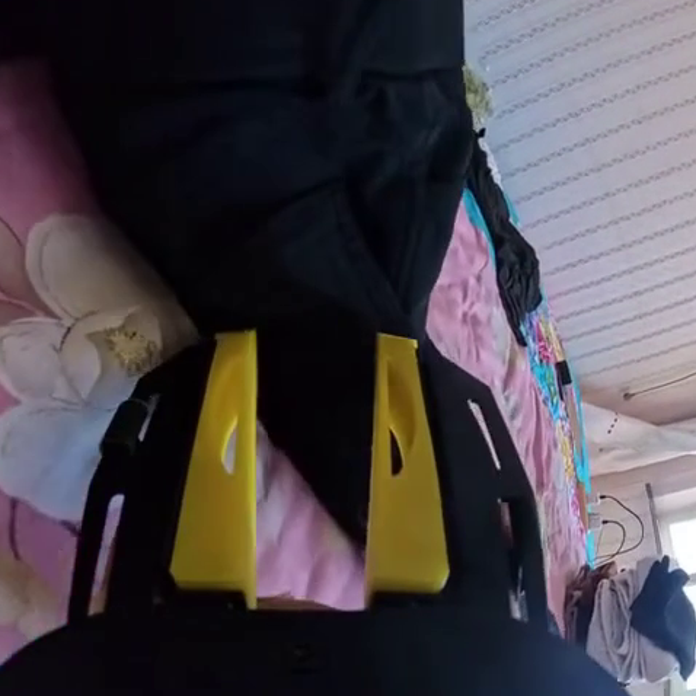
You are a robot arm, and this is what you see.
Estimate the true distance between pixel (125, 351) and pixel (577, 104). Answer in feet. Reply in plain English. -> Close to 6.2 ft.
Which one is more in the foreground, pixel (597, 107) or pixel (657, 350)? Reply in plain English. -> That would be pixel (597, 107).
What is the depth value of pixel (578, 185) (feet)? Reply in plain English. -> The camera is 5.1 ft from pixel (578, 185).
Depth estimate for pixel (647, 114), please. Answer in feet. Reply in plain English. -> I'd say 4.2 ft.
